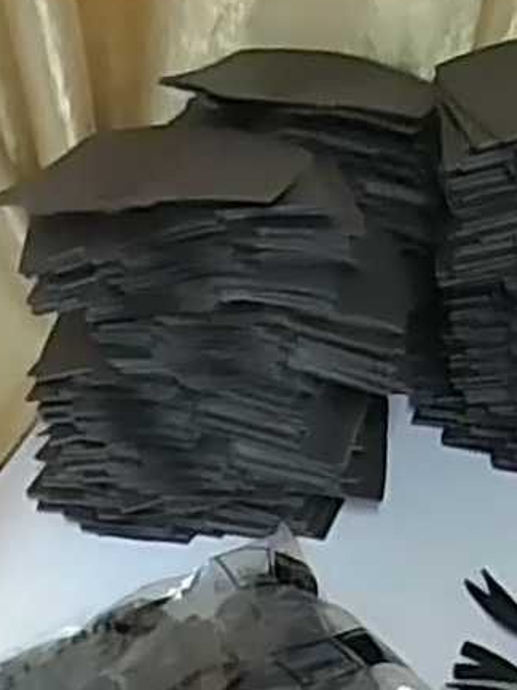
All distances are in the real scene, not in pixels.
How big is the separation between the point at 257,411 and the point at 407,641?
19.5 cm

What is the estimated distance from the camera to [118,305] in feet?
2.365

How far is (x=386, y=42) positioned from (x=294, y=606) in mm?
532

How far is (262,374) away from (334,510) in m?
0.150

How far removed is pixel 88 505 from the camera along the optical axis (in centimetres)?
82.7

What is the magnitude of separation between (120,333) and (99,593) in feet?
0.666

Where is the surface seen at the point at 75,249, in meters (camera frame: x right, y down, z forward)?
(-0.122, -0.062, 0.718)

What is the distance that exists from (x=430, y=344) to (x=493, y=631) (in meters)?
0.262

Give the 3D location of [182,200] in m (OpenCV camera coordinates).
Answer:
(-0.051, -0.094, 0.722)

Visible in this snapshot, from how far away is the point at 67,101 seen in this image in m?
0.986

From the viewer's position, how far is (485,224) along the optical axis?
0.742 metres

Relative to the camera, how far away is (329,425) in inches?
33.89

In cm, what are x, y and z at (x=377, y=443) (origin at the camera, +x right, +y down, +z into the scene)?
(9.5, 7.9, 83.0)

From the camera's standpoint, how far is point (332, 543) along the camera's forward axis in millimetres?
796

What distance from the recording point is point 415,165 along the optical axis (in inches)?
34.39

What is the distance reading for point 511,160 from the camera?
72.0cm

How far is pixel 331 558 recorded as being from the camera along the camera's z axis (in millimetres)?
785
